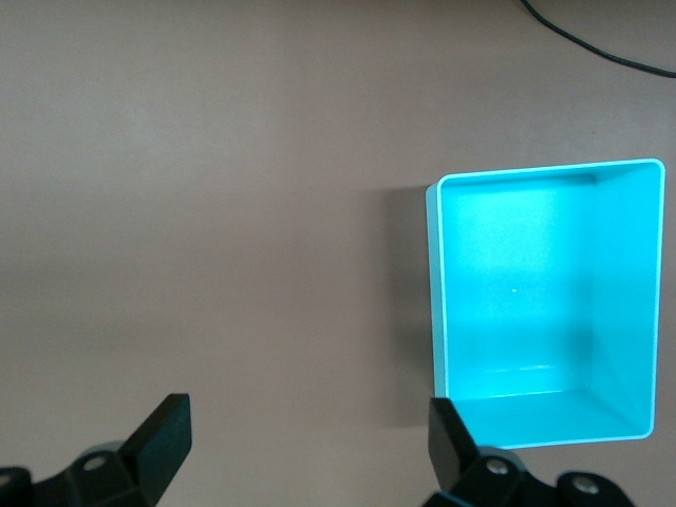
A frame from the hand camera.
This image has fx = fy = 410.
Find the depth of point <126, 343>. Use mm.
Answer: 553 mm
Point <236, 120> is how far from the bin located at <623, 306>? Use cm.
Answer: 53.6 cm
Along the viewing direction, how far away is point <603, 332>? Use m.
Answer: 0.540 m
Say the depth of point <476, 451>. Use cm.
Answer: 11.5 cm
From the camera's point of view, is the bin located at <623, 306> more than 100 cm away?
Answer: nope
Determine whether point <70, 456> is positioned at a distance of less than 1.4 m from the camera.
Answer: yep
